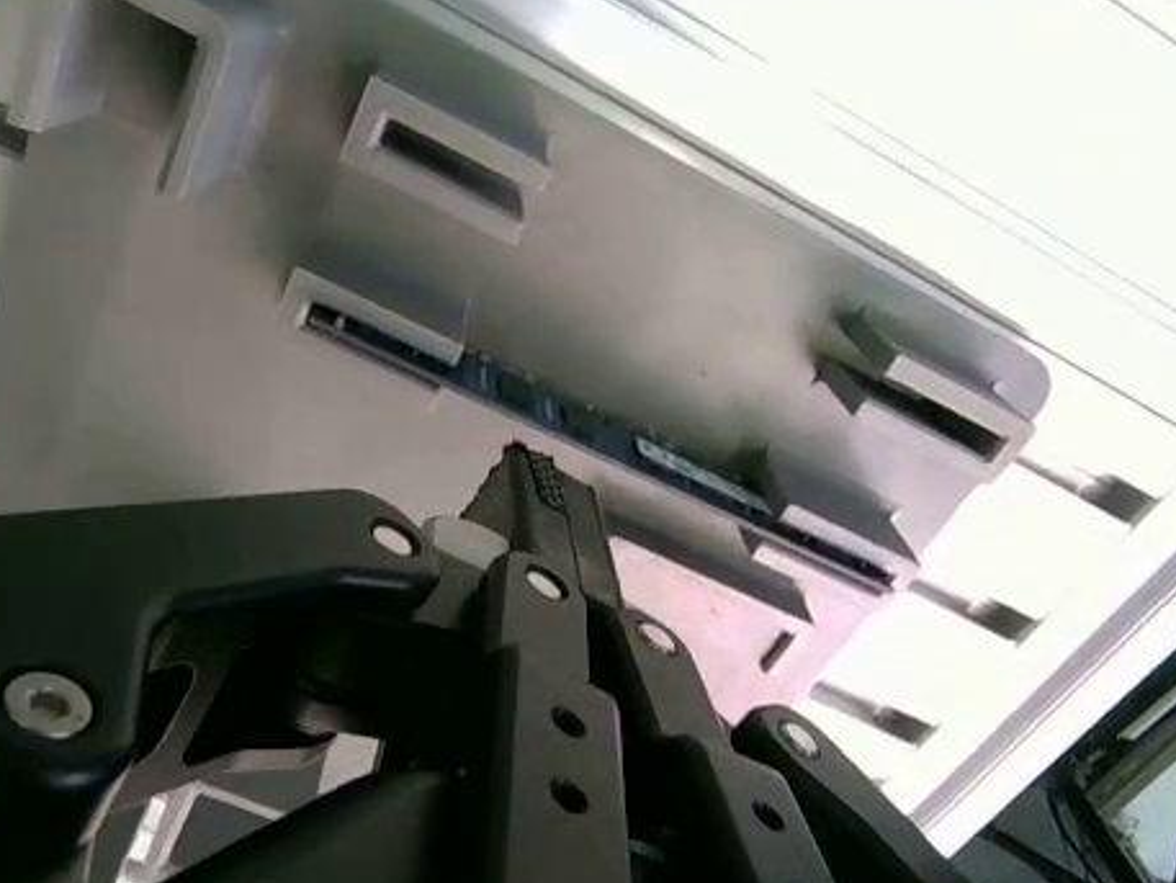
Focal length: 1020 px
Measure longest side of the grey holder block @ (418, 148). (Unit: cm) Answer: ~3.6cm
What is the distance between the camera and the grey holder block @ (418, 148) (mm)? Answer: ~182mm
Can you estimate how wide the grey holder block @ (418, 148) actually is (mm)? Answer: ~15mm
